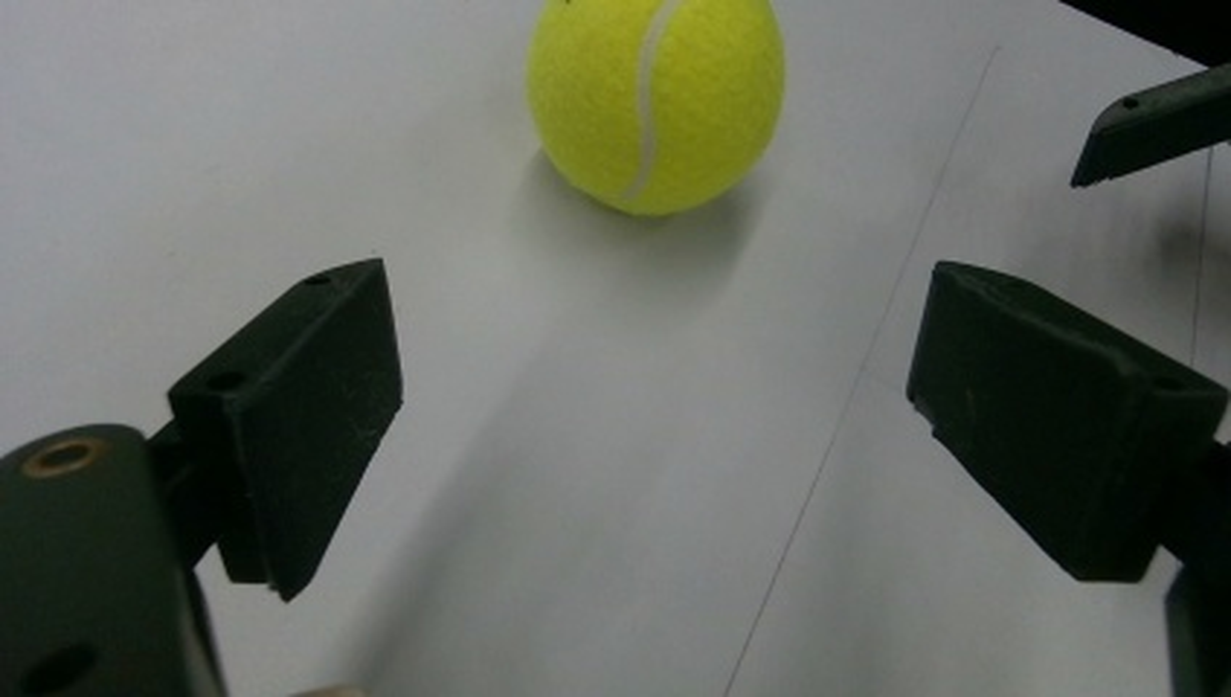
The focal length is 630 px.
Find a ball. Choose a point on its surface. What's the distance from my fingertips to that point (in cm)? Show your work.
Where the fingertips would meet: at (642, 321), depth ≈ 10.8 cm
Ball: at (657, 97), depth ≈ 13.7 cm
Forward = object depth − fingertip depth = 13.7 − 10.8 = 2.9 cm
Right of the fingertips ≈ 0.5 cm
Down from the fingertips ≈ -5.0 cm
Straight-line distance = √(forward² + right² + down²) = √(2.9² + 0.5² + (-5.0)²) = 5.8 cm
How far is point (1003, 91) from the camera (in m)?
0.255
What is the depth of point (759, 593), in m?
0.140
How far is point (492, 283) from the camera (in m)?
0.165
